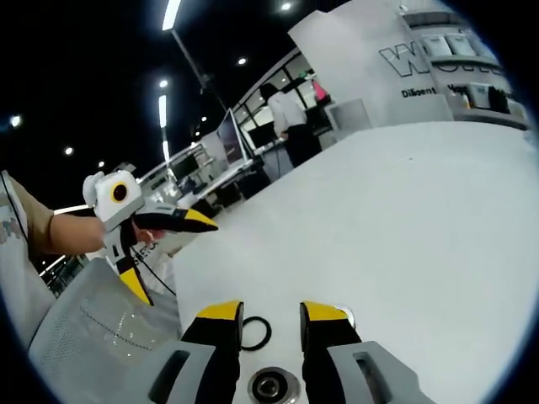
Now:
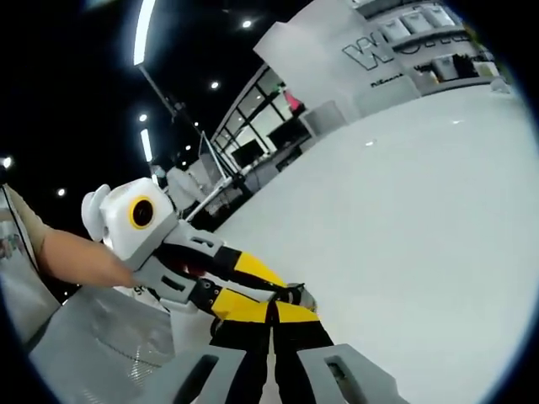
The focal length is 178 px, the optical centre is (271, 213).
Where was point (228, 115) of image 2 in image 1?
[250, 93]
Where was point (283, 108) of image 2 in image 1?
[307, 95]
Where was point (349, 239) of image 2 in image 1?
[384, 264]
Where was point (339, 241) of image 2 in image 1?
[375, 264]
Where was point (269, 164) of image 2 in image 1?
[283, 149]
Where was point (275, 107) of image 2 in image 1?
[300, 93]
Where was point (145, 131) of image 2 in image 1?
[163, 97]
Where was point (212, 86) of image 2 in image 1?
[240, 62]
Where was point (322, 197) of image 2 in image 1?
[354, 208]
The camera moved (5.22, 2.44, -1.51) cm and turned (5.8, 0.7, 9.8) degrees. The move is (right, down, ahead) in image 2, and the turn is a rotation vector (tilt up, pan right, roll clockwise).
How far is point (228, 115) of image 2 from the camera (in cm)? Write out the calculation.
Same point in image 1: (250, 93)
Lens distortion: too large to triangulate
Depth ≈ 370.7 cm
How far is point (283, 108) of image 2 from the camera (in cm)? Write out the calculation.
Same point in image 1: (307, 95)
Lens distortion: too large to triangulate
Depth ≈ 315.1 cm
